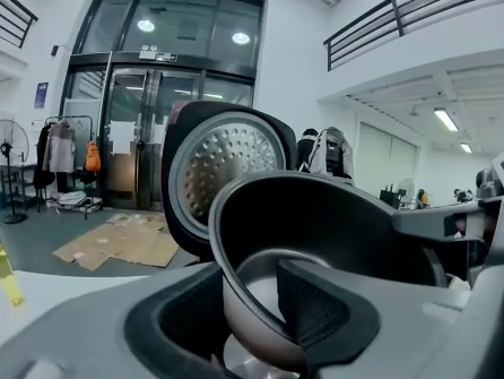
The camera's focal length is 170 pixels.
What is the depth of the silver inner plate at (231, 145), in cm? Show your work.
Physical size ≈ 20.8 cm
Edges: (174, 207), (267, 123)
Size in the image = √((267 − 174)² + (207 − 123)²) = 125 px
Depth = focal length × physical size / size in the image = 170 × 20.8 / 125 = 28.3 cm
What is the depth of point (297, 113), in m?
2.802
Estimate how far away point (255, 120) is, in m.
0.277
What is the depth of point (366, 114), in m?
3.224
